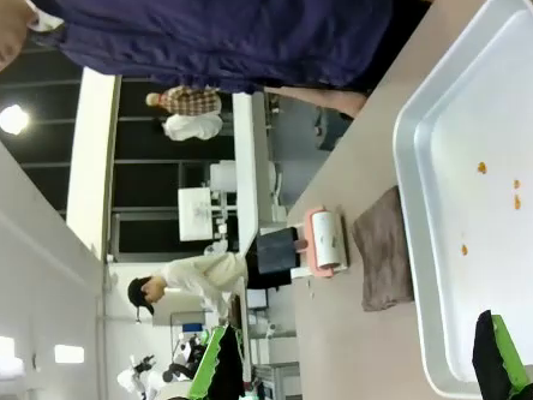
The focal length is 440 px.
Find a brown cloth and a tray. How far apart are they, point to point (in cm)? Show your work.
Brown cloth: at (378, 228), depth ≈ 66.1 cm
Tray: at (528, 252), depth ≈ 34.1 cm
Offset across the image ≈ 6.2 cm
Depth offset = 66.1 - 34.1 = 32.0 cm
Straight-line distance = sqrt(offset across the image^2 + depth offset^2) = sqrt(6.2^2 + 32.0^2) = 32.6 cm
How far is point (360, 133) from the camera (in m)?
0.730
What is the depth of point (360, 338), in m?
0.735
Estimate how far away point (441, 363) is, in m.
0.462
